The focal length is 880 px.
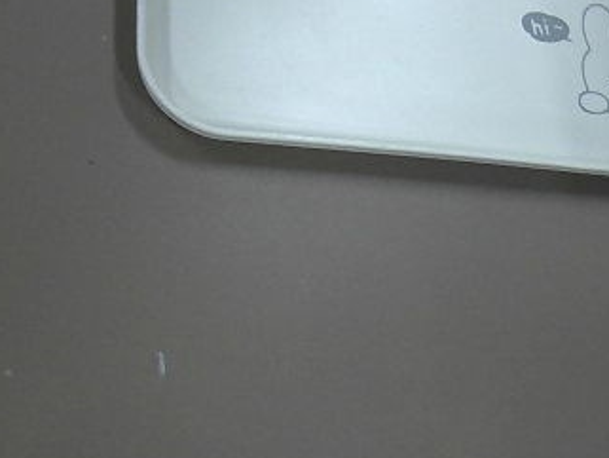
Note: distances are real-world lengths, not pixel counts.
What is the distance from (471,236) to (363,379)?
0.085 meters

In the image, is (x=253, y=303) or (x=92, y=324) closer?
(x=92, y=324)

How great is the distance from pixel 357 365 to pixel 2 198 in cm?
14.7

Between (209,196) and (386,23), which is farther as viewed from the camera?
(386,23)

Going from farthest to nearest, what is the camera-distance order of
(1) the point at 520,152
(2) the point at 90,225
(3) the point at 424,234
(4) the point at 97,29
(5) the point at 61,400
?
(1) the point at 520,152
(3) the point at 424,234
(4) the point at 97,29
(2) the point at 90,225
(5) the point at 61,400

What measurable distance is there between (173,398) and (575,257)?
19.8cm

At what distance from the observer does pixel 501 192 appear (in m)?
0.400

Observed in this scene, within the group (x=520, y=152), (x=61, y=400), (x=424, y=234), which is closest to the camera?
(x=61, y=400)

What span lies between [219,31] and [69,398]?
0.159m

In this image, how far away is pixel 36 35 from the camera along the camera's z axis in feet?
1.120

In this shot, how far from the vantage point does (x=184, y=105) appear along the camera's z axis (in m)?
0.352

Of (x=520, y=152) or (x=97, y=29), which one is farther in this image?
(x=520, y=152)

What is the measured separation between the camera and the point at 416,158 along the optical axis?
1.274 ft

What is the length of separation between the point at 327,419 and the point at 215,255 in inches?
3.01

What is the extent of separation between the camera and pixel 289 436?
331mm

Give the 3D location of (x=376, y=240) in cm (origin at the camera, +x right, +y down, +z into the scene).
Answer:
(3.0, 0.5, 36.9)

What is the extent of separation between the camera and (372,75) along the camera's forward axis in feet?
1.283

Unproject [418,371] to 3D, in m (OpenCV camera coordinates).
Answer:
(0.047, 0.058, 0.358)

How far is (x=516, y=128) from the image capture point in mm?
412

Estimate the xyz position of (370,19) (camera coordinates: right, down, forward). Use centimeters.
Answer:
(3.0, -9.4, 39.9)

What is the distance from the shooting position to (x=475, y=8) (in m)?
0.424

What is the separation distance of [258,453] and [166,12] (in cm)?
17.8

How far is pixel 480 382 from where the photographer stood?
0.367 m
